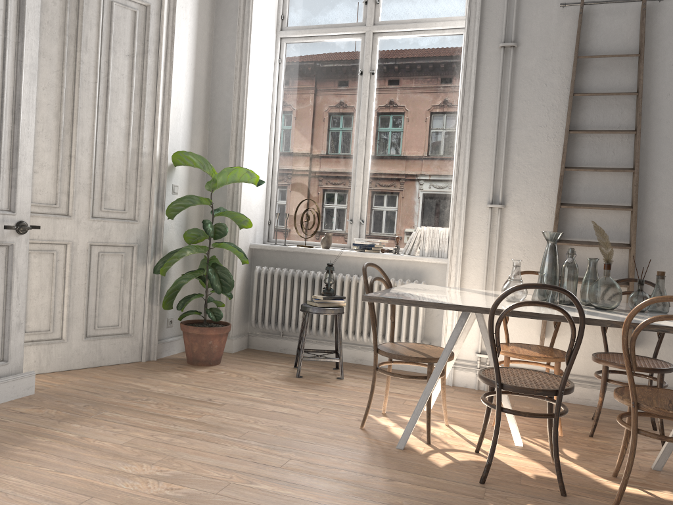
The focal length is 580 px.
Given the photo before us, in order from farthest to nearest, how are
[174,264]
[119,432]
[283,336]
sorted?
1. [283,336]
2. [174,264]
3. [119,432]

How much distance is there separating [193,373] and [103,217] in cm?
130

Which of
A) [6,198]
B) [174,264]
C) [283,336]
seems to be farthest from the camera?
[283,336]

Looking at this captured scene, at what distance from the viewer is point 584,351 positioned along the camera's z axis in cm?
408

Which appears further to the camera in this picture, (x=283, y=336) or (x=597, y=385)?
(x=283, y=336)

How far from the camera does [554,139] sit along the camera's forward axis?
4131 mm

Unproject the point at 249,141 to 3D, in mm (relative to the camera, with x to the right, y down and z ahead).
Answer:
(-751, -1004, 5026)

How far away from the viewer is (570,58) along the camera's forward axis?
4090mm

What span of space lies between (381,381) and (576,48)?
2.72 m

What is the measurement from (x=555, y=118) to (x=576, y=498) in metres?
2.63

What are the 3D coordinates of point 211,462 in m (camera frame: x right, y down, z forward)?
(-0.56, 0.93, 2.64)

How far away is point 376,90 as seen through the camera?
5.08 meters

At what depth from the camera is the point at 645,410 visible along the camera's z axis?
2.41m

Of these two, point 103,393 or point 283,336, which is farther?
point 283,336

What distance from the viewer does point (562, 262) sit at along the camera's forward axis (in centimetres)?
412

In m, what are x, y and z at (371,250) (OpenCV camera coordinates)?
(0.29, -0.06, 4.85)

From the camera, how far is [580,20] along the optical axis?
3.97 metres

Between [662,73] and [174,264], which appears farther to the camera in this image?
[174,264]

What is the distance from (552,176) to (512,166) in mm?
285

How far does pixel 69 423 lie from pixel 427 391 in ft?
6.06

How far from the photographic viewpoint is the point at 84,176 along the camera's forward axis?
13.3 feet

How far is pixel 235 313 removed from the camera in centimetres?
503

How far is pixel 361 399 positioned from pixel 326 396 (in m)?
0.23
